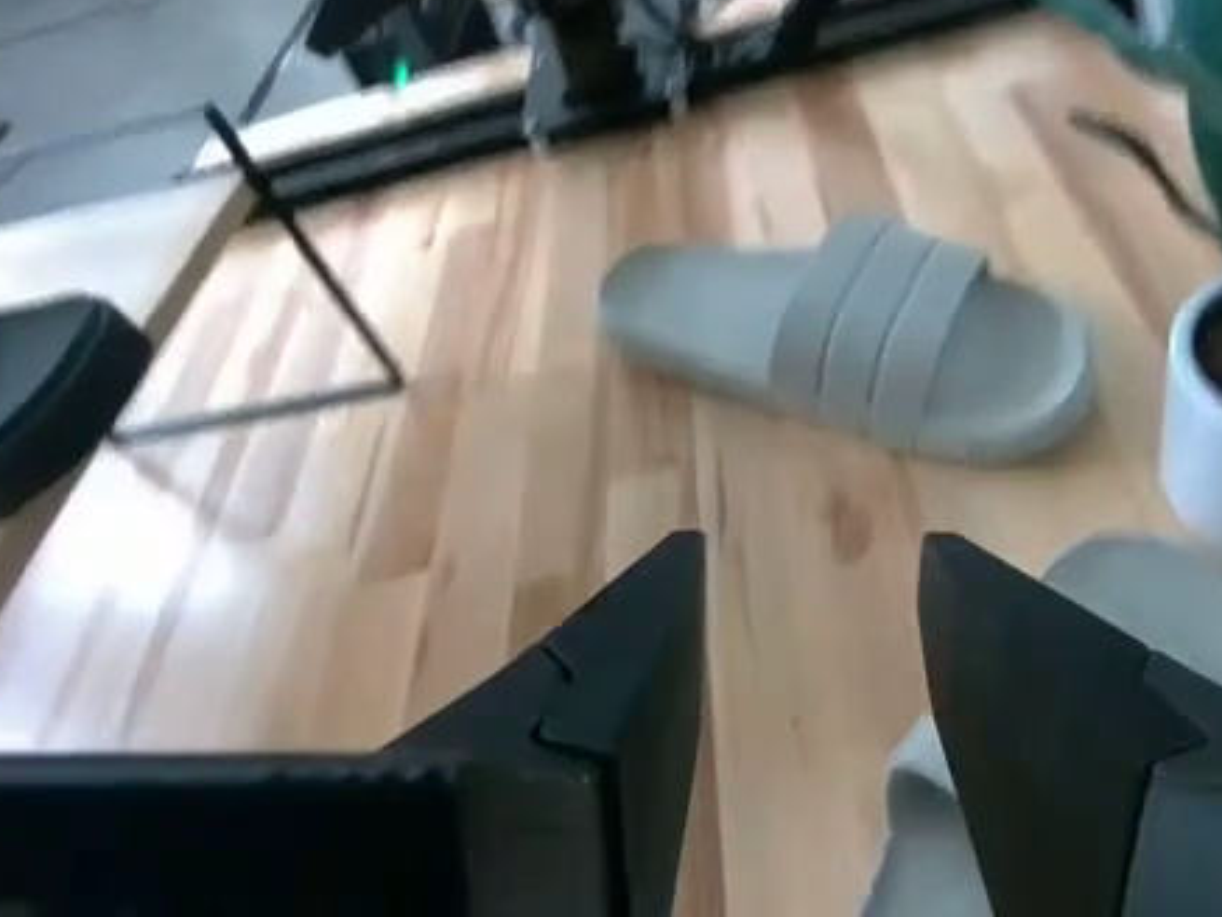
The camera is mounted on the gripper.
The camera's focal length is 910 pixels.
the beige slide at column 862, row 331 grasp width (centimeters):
9.9
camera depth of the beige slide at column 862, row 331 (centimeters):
38.9
